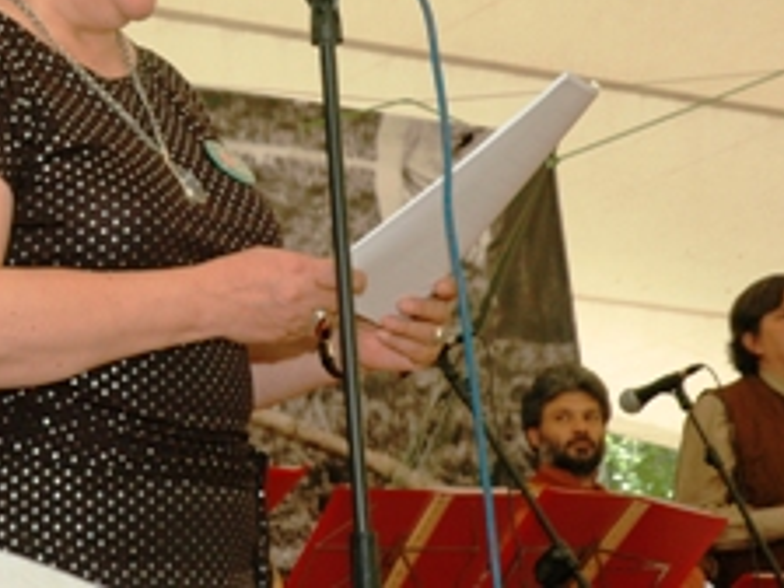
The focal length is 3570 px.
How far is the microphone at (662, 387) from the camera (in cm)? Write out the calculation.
Edge pixels: (618, 400), (706, 367)
Actual size across the view ≈ 19.8 cm
Apparent size = √((706 − 618)² + (400 − 367)²) = 94 px
Depth = focal length × actual size ÷ apparent size = 3570 × 19.8 ÷ 94 = 752.0 cm
